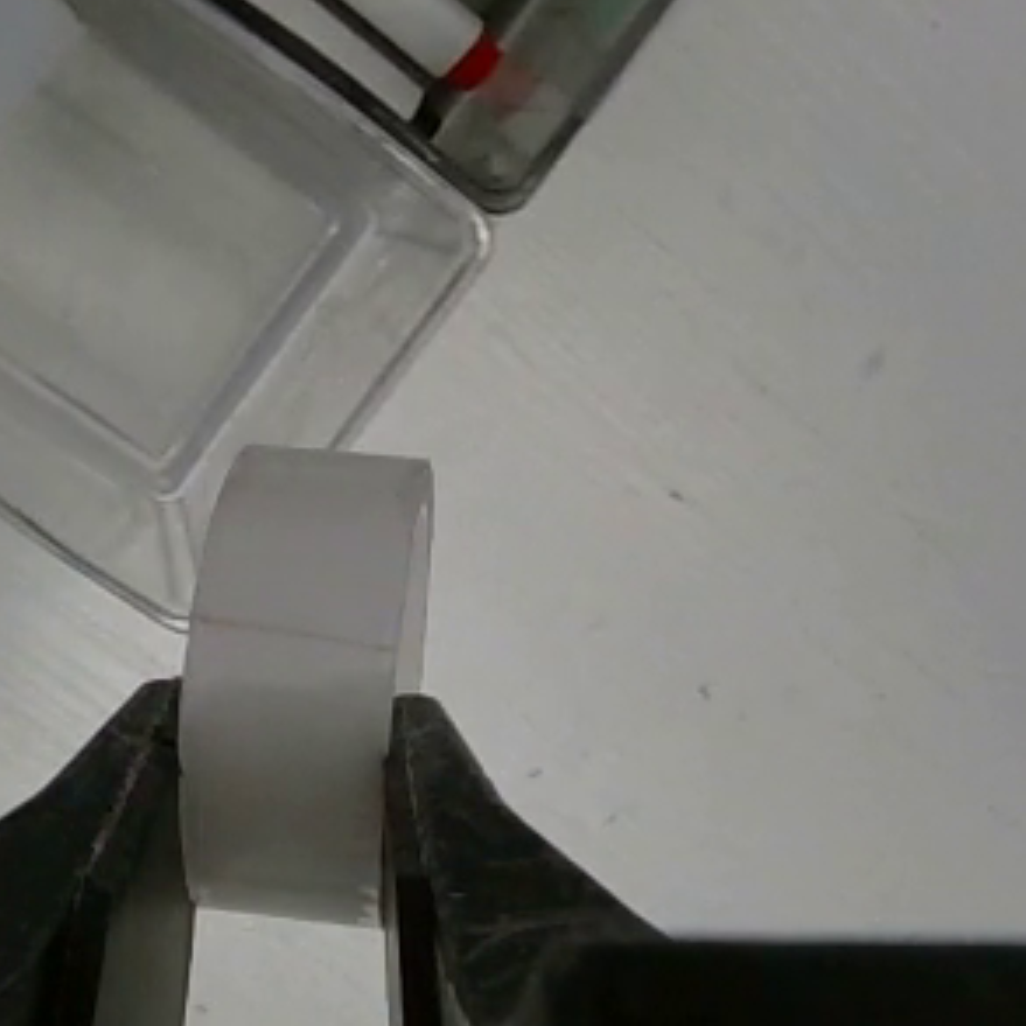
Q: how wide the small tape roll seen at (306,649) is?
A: 0.020 m.
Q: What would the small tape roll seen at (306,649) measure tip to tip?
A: 0.049 m.
